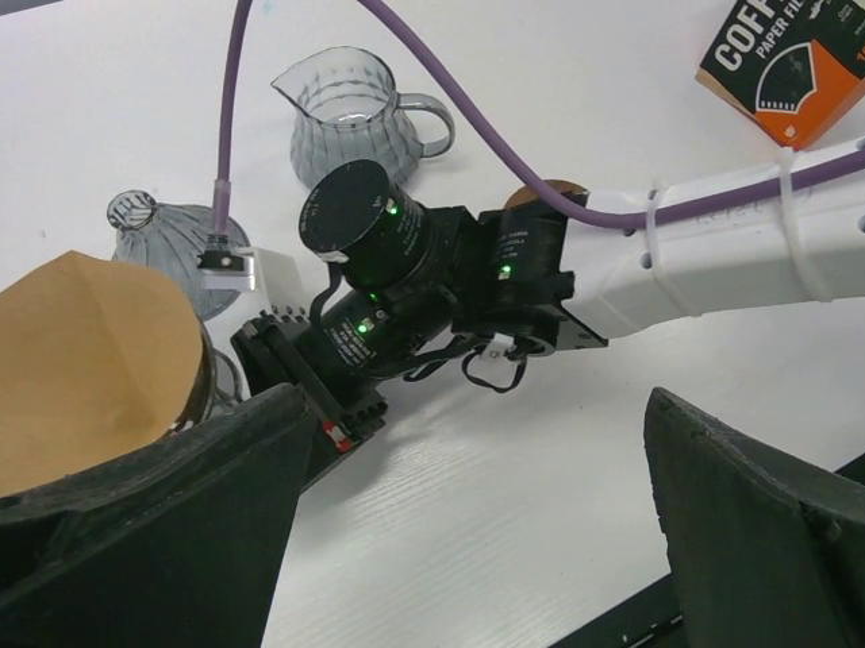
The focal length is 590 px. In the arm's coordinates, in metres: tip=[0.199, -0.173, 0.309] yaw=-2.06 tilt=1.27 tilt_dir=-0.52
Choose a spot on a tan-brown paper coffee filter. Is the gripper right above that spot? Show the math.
Tan-brown paper coffee filter: at (53, 378)
Going straight down, the gripper lands at: (451, 504)
Error right in the picture ≈ -0.164 m
Error up in the picture ≈ 0.026 m
Picture right, in the arm's axes = (cos(yaw), sin(yaw)) = (cos(-2.06), sin(-2.06)) = (-0.470, -0.883)
Picture up, in the arm's axes = (-sin(yaw), cos(yaw)) = (0.883, -0.470)
Move = error right × picture right + error up × picture up = -0.164 × (-0.470, -0.883) + 0.026 × (0.883, -0.470) = (0.100, 0.133) m
New position = tip + move = (0.199, -0.173) + (0.100, 0.133) = (0.299, -0.040) m
Distance to move = √(0.100² + 0.133²) = 0.166 m
Lined up (within 0.02 m)? 0.166 ≥ 0.02, so no
